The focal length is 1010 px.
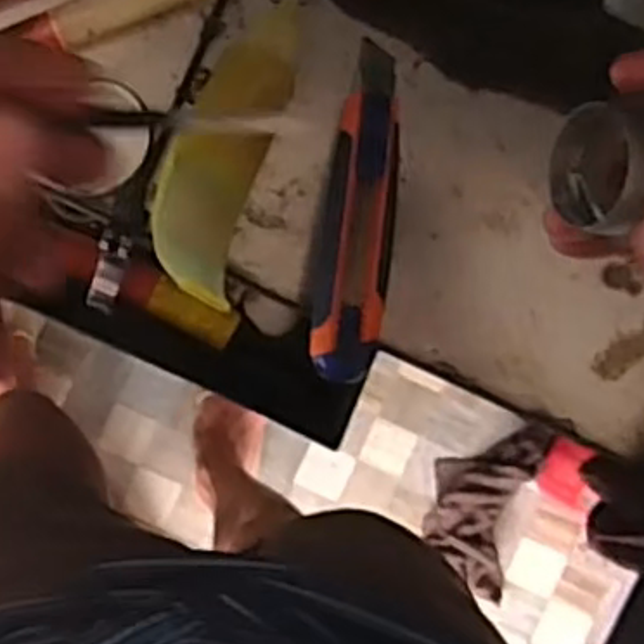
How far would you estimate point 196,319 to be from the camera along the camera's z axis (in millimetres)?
746

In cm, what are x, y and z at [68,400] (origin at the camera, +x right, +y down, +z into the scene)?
(-35.0, 10.8, 137.2)

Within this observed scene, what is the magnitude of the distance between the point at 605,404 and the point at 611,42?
0.184 meters

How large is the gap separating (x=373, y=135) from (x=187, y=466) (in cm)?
96.7

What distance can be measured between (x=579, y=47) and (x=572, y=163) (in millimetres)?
261

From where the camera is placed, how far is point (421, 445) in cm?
146.3

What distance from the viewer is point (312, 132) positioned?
510 millimetres

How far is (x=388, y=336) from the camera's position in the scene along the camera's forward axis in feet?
1.704

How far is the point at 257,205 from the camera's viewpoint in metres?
0.506

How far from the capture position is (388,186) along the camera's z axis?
49.2cm

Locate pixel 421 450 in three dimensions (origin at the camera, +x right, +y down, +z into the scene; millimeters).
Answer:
(137, 180, 1464)

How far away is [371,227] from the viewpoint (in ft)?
1.607

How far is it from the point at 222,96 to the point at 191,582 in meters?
0.236

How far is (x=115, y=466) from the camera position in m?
1.403

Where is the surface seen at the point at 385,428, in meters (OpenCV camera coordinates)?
(0.086, 0.148, 1.453)

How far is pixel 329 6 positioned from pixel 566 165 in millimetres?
260

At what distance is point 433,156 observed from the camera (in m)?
0.520
